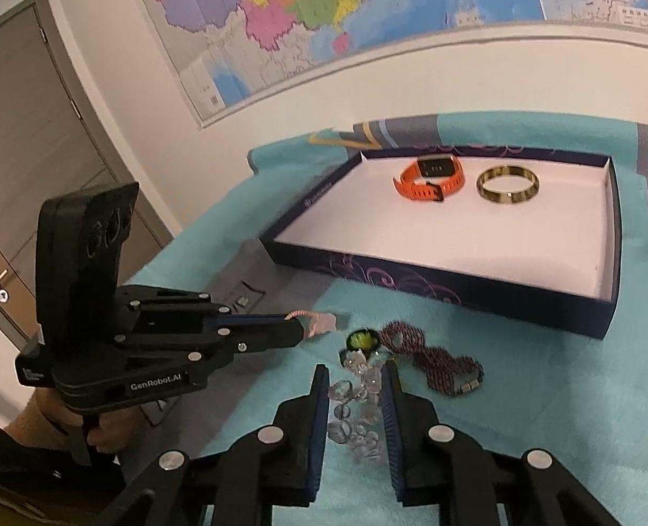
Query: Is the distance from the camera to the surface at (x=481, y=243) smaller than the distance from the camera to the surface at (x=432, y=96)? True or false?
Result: True.
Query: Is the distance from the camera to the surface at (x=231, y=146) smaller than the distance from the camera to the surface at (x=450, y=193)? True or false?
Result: False.
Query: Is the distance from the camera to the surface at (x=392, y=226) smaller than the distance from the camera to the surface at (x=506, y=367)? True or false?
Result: False.
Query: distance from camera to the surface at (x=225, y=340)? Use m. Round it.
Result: 0.17 m.
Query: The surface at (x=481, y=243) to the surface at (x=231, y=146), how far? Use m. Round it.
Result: 0.68 m.
